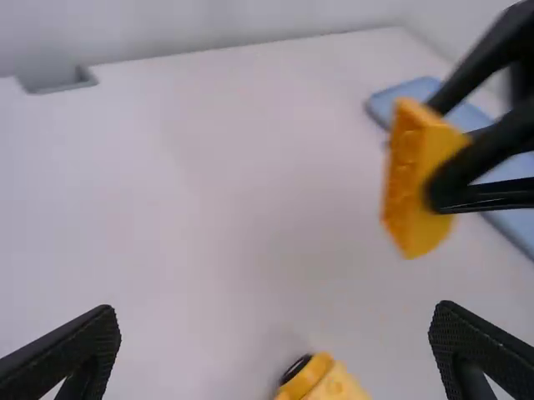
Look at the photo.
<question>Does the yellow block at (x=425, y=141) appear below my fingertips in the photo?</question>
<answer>No.</answer>
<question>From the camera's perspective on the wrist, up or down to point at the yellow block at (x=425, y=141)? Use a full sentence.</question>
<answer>Judging by the wrist camera, the tool tip reaches alignment with the yellow block at (x=425, y=141) by moving up.</answer>
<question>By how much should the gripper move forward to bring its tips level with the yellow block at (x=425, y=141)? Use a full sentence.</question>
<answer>Counting only the direction the gripper points, the yellow block at (x=425, y=141) is ahead of the jaw tips by 41 mm.</answer>
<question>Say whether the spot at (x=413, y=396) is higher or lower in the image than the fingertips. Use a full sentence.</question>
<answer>The spot at (x=413, y=396) is lower in the image.</answer>
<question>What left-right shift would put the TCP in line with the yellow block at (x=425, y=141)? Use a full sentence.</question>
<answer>The left/right gap between the gripper fingers and the yellow block at (x=425, y=141) measures 52 mm to the right.</answer>
